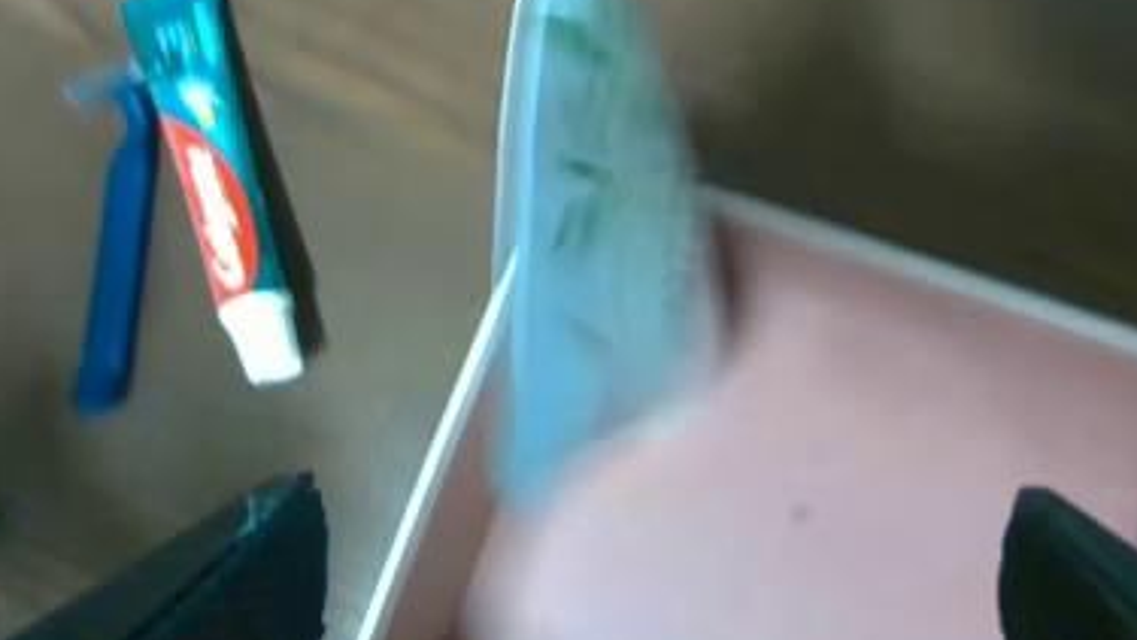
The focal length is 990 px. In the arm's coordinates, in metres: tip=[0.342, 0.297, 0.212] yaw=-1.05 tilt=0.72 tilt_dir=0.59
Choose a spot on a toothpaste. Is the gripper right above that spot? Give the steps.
Toothpaste: pixel (171, 13)
Spot straight below the gripper: (697, 521)
Gap right in the image ≈ -0.177 m
Gap up in the image ≈ 0.163 m
Image right, in the arm's axes = (cos(yaw), sin(yaw)) = (cos(-1.05), sin(-1.05)) = (0.498, -0.867)
Image up, in the arm's axes = (-sin(yaw), cos(yaw)) = (0.867, 0.498)
Move = gap right × image right + gap up × image up = -0.177 × (0.498, -0.867) + 0.163 × (0.867, 0.498) = (0.053, 0.235) m
New position = tip + move = (0.342, 0.297) + (0.053, 0.235) = (0.395, 0.532) m
Distance to move = √(0.053² + 0.235²) = 0.241 m
Lined up (within 0.02 m)? 0.241 ≥ 0.02, so no
